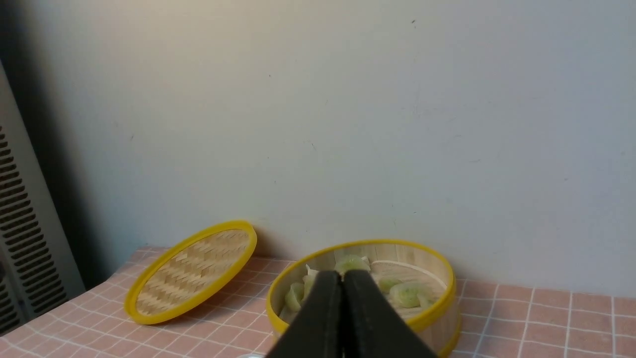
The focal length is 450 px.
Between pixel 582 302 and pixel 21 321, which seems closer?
pixel 582 302

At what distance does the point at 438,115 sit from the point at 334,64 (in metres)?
0.177

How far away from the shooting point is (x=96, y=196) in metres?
1.152

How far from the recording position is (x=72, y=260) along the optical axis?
1.203 meters

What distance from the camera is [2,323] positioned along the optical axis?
40.73 inches

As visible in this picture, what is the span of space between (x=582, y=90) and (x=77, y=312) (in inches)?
36.38

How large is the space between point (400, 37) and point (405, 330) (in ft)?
1.951

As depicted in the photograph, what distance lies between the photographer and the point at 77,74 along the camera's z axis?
3.306ft

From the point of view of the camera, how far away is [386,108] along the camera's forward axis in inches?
26.54

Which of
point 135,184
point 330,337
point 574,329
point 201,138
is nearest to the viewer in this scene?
point 330,337

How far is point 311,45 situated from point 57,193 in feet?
3.041

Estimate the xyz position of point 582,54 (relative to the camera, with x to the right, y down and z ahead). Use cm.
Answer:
(29.7, -15.4, 52.9)

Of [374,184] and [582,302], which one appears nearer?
[582,302]

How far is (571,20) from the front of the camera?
52.1 cm

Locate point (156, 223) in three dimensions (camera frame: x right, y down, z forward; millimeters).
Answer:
(-404, 87, 1066)

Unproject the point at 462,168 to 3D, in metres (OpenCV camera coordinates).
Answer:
(0.195, -0.026, 0.651)

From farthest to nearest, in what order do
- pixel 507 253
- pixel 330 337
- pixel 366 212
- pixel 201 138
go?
pixel 201 138 → pixel 366 212 → pixel 507 253 → pixel 330 337

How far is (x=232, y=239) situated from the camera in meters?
0.877

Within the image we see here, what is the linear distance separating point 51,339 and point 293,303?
455 millimetres

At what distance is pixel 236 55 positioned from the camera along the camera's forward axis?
77.5 cm

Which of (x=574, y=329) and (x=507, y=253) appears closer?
(x=574, y=329)

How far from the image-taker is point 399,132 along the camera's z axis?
0.678 metres

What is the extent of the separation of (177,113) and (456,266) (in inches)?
23.62
